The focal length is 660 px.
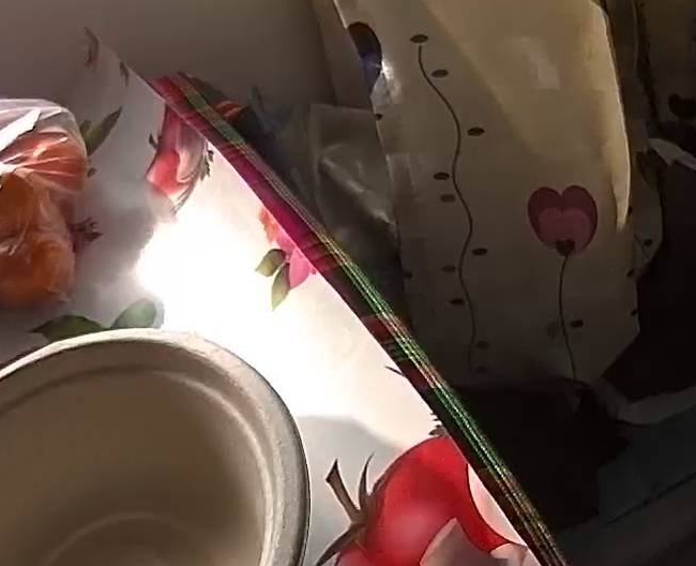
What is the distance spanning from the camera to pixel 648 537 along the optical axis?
0.499 meters

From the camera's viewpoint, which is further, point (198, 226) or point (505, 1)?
point (505, 1)

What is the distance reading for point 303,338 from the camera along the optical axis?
22.4 centimetres

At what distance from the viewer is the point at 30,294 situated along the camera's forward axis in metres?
0.291

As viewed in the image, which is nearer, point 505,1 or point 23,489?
point 23,489

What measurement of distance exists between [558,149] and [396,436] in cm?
24.4

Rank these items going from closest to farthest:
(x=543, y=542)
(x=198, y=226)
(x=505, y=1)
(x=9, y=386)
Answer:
(x=543, y=542)
(x=9, y=386)
(x=198, y=226)
(x=505, y=1)

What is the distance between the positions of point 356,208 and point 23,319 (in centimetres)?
31.0

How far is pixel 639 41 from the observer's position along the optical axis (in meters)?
0.672

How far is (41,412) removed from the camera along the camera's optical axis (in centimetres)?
17.7

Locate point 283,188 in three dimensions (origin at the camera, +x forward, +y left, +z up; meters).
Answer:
(0.281, 0.027, 0.041)

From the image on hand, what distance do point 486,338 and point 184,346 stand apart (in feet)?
0.948

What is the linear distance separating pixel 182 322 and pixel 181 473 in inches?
4.04

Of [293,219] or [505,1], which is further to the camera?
[505,1]

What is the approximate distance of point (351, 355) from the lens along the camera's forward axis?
0.678 feet

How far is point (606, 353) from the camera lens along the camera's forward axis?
0.406 metres

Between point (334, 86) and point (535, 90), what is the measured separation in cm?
33.0

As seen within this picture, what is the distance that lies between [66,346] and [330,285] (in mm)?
89

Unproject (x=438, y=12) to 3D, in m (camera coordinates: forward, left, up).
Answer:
(0.356, -0.056, 0.157)

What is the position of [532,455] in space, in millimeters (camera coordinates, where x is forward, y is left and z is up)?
(502, -151, -130)

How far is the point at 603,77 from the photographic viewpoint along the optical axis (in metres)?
0.336

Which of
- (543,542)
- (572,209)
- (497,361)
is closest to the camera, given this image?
(543,542)

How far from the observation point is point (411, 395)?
0.187 m
